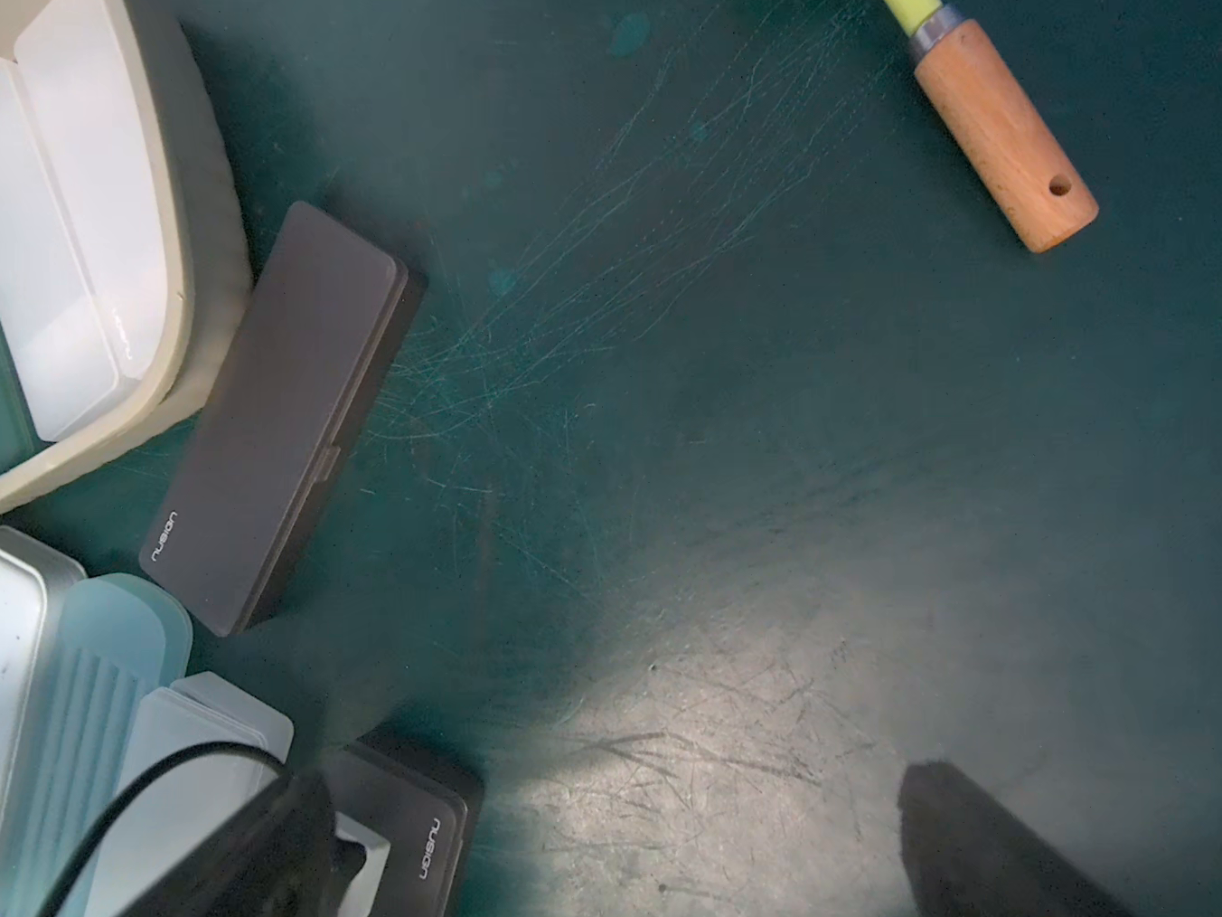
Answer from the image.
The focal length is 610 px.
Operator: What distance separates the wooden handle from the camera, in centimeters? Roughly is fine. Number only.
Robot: 22
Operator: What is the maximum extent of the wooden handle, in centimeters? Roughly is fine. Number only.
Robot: 8
